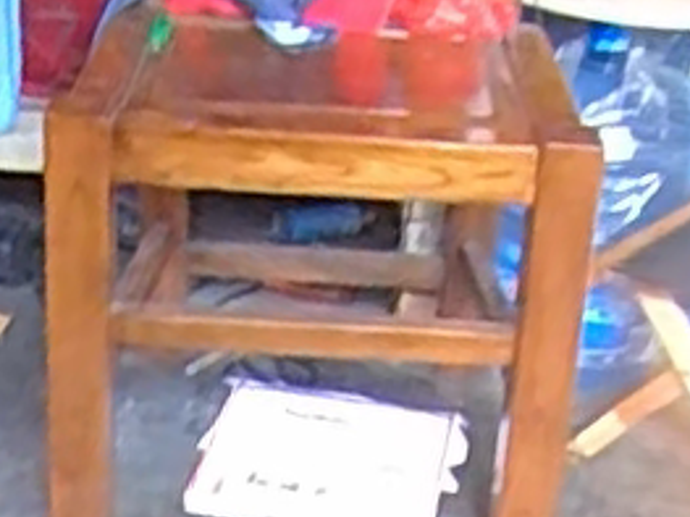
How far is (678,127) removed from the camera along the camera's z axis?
170.5 cm

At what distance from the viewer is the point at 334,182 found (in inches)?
52.80

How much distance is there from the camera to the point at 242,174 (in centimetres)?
130.9

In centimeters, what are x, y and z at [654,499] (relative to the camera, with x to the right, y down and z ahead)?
(33.5, 26.1, 164.9)

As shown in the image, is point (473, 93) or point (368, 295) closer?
point (473, 93)

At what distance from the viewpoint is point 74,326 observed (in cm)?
140.1

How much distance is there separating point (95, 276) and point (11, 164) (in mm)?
433

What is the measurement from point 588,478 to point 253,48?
0.60 metres

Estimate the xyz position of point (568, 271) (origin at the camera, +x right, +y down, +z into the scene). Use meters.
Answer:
(0.202, 0.012, 1.378)

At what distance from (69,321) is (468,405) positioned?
595 mm

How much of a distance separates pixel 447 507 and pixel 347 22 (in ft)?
1.74

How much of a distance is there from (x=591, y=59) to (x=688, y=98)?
0.13 meters

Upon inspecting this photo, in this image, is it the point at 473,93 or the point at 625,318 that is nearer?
the point at 473,93

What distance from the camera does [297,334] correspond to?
1416mm

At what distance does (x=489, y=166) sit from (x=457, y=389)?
1.829 feet

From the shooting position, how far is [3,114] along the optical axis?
5.697 feet

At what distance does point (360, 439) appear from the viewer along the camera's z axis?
5.533ft

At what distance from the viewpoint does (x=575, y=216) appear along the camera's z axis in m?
1.36

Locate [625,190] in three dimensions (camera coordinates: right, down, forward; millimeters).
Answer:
(320, -78, 1730)

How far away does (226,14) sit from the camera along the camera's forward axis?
1593 millimetres
